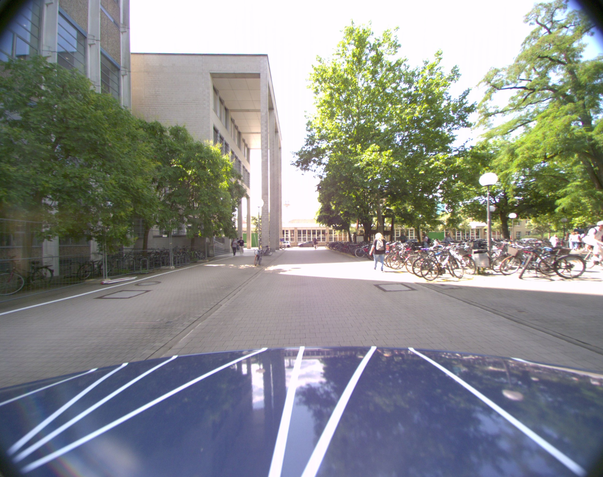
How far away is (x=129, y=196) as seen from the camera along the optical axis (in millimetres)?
7121

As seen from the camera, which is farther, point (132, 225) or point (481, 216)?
point (481, 216)

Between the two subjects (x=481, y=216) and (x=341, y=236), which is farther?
(x=341, y=236)

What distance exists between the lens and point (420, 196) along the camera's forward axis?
21.0m

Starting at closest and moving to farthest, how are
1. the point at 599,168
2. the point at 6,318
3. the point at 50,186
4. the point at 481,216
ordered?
the point at 6,318 → the point at 50,186 → the point at 599,168 → the point at 481,216

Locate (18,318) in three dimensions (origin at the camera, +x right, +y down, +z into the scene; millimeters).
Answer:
(-6119, 1654, 4554)

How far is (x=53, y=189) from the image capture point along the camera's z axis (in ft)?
18.0

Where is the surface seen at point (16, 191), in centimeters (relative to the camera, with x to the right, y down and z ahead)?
(-692, -119, 512)

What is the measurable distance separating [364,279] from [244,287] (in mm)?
4416

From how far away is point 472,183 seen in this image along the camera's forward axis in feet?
47.0

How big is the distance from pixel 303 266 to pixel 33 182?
10307 millimetres

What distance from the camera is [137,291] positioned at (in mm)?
6840

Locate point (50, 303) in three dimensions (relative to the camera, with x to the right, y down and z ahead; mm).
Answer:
(-6686, 1643, 5604)

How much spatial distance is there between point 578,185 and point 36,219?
37.2 metres

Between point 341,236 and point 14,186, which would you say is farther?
point 341,236

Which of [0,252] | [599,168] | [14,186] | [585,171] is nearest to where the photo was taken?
[14,186]

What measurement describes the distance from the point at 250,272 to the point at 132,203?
5.55 metres

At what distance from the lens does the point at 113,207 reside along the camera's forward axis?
6507 mm

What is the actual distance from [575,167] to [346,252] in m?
23.6

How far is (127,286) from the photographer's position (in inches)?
298

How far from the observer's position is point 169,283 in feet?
26.9

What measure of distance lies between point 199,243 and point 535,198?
4303cm

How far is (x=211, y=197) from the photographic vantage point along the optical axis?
11329 millimetres
